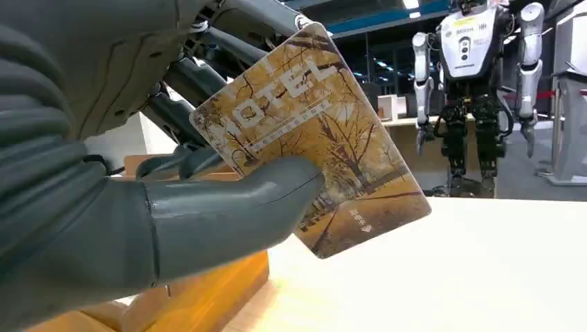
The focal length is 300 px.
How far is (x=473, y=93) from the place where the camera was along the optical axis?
79.76 inches

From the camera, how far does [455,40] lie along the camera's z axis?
1.894 meters

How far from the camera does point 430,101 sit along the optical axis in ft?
7.464

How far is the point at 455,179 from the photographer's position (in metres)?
2.382

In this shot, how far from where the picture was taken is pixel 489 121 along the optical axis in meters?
1.987

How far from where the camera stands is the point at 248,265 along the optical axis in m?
0.305

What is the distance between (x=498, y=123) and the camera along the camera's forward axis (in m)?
1.984

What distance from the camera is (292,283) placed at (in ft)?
1.047

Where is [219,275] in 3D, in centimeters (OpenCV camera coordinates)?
(-6.5, 9.6, 26.4)

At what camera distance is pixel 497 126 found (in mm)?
1981
